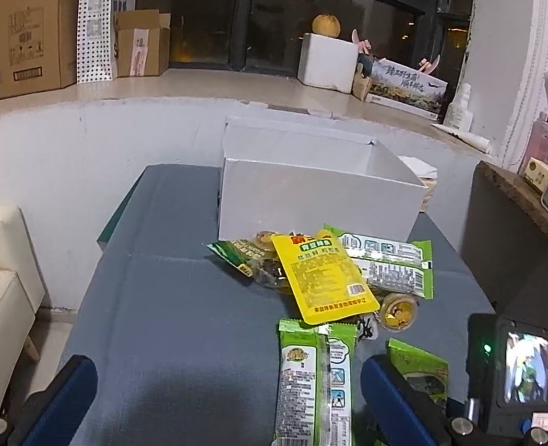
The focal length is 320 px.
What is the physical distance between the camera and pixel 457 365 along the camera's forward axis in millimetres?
317

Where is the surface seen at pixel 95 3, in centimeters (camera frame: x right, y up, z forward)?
(-44.8, 62.7, 62.6)

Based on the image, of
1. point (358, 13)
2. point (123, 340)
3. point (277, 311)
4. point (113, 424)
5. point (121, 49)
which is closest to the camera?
point (113, 424)

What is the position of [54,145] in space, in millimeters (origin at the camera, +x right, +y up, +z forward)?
(-484, 195, 589)

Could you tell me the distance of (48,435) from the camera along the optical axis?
0.055 m

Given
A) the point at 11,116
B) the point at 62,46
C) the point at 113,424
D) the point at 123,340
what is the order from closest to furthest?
the point at 113,424 → the point at 123,340 → the point at 11,116 → the point at 62,46

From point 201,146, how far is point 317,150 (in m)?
0.246

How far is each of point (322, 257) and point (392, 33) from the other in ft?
3.848

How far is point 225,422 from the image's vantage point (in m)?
0.227

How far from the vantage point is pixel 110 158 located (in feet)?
2.091

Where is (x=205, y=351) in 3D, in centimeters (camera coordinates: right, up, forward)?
(-6.4, -12.2, 28.4)

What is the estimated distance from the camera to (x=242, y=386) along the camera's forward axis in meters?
0.259

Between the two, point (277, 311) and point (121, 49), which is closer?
point (277, 311)

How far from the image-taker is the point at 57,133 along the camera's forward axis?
577 mm

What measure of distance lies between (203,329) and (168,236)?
16.5cm

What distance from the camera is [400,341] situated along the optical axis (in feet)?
1.055

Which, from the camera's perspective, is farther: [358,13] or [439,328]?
[358,13]

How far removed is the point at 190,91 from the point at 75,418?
707 millimetres

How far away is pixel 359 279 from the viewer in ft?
1.112

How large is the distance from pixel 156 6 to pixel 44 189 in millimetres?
767

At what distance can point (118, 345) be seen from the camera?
26.6 centimetres

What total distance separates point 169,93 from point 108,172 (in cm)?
22.5
